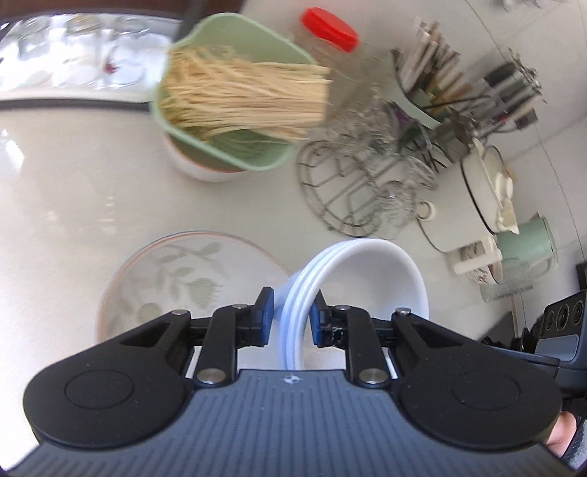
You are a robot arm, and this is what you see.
* **estimated depth of the spot at pixel [344, 139]:** 346 mm
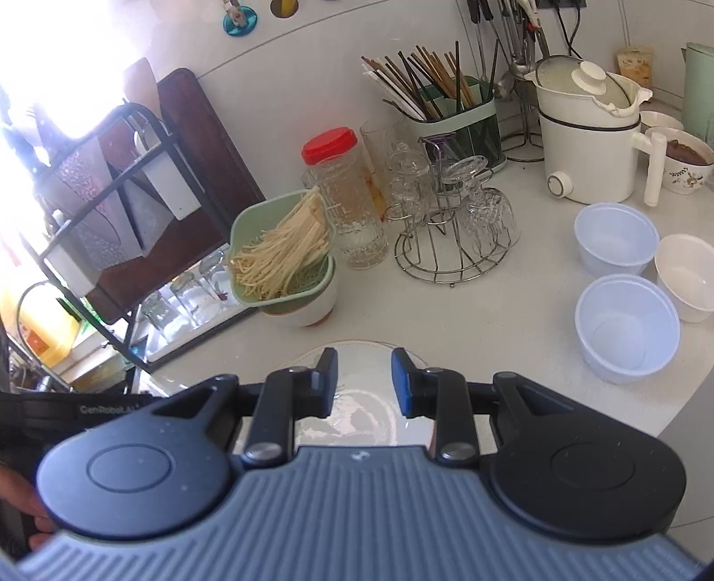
* **estimated depth of the spot at pixel [203, 180]:** 441 mm
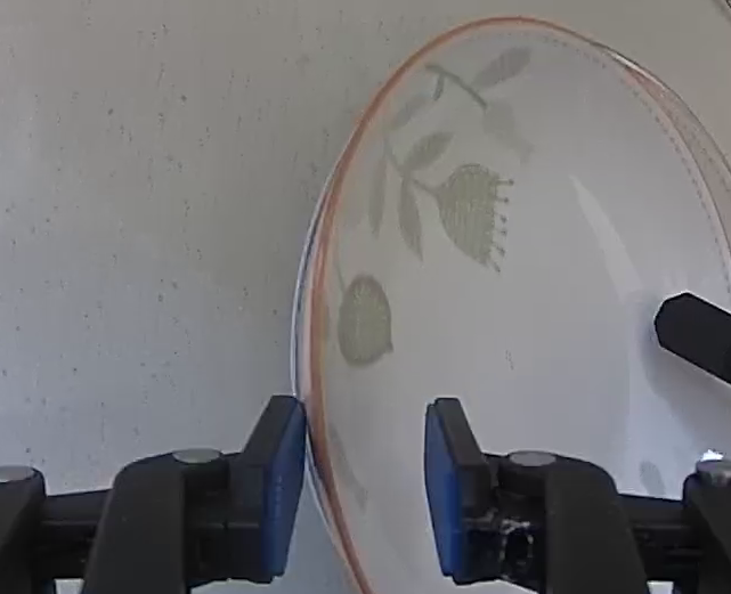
* **estimated depth of the spot at pixel [649, 367]:** 297 mm
